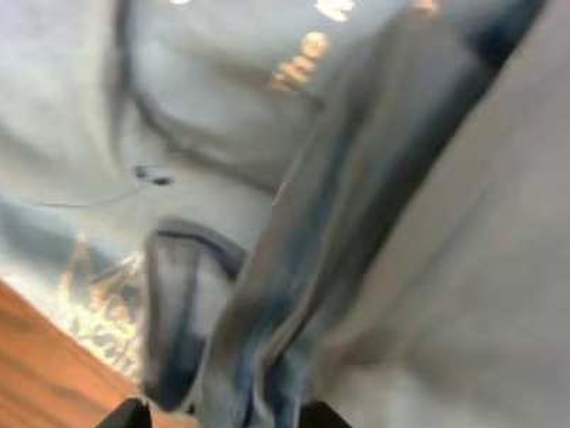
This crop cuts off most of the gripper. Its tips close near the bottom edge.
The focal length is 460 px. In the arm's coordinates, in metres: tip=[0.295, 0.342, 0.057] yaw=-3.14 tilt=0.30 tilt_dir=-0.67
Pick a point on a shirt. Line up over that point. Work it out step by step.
Shirt: pixel (483, 286)
Going straight down, the gripper lands at: (252, 352)
Gap right in the picture ≈ 0.063 m
Gap up in the picture ≈ 0.017 m
Picture right, in the arm's axes = (cos(yaw), sin(yaw)) = (cos(-3.14), sin(-3.14)) = (-1.000, -0.002)
Picture up, in the arm's axes = (-sin(yaw), cos(yaw)) = (0.002, -1.000)
Move = gap right × picture right + gap up × picture up = 0.063 × (-1.000, -0.002) + 0.017 × (0.002, -1.000) = (-0.063, -0.017) m
New position = tip + move = (0.295, 0.342) + (-0.063, -0.017) = (0.232, 0.325) m
Distance to move = √((-0.063)² + (-0.017)²) = 0.065 m
Already lined up (within 0.02 m)? 0.065 ≥ 0.02, so no
